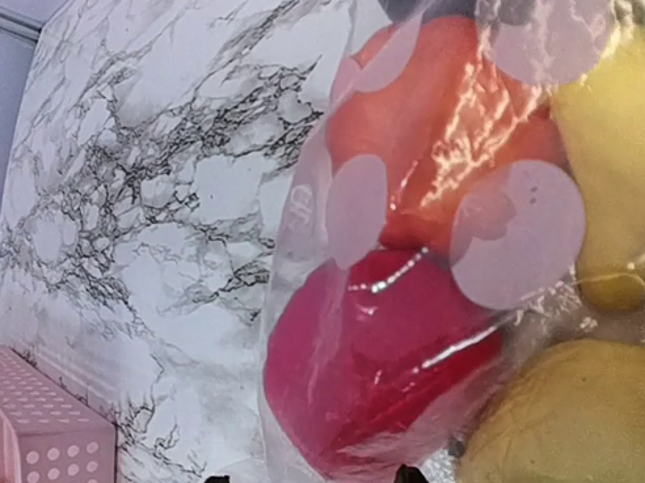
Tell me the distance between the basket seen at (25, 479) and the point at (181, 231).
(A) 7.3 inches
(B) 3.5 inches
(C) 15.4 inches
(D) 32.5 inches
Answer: A
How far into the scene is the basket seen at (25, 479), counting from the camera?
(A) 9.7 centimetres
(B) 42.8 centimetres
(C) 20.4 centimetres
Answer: C
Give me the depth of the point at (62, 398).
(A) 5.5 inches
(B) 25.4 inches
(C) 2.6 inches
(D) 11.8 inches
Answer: D
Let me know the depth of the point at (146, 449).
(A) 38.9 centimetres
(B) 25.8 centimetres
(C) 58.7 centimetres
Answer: B
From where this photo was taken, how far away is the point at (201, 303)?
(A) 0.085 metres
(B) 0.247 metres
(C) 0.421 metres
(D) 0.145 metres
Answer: B
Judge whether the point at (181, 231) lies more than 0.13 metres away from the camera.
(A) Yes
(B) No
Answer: A
